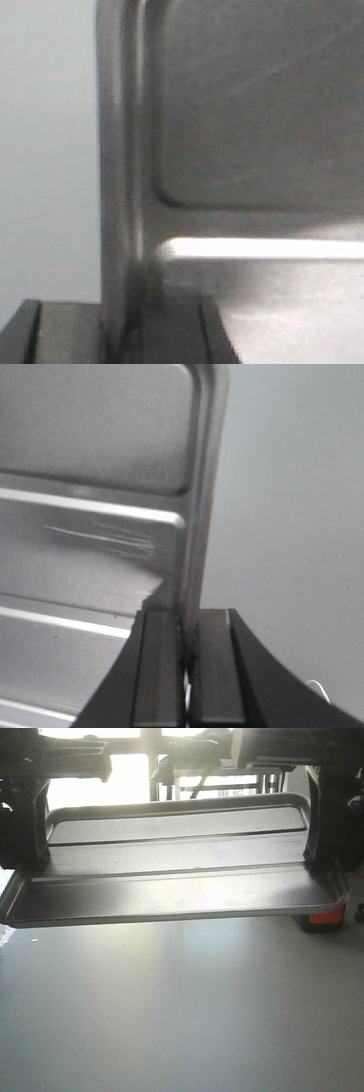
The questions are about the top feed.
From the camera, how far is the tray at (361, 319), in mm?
148 mm
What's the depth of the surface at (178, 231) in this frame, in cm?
13.5 cm
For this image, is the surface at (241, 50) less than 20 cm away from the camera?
yes
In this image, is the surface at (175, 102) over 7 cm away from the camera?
yes
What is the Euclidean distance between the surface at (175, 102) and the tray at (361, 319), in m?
0.058 m
